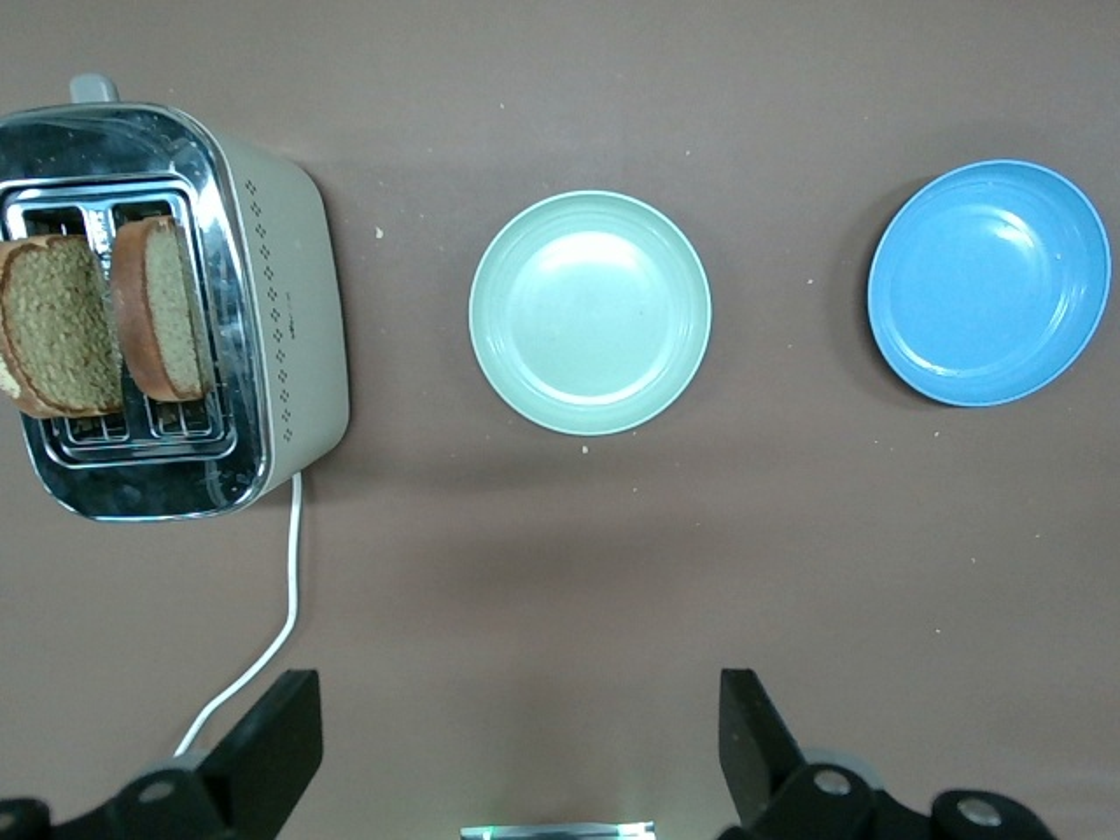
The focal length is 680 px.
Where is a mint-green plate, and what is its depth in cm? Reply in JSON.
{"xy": [588, 296], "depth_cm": 57.1}
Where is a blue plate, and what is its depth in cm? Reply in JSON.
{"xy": [993, 266], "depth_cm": 56.0}
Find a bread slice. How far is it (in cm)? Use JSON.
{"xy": [60, 359], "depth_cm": 39.2}
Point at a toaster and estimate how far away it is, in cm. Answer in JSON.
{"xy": [91, 165], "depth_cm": 38.3}
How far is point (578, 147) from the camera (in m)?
0.553
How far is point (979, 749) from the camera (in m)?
0.661
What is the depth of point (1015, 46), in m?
0.535
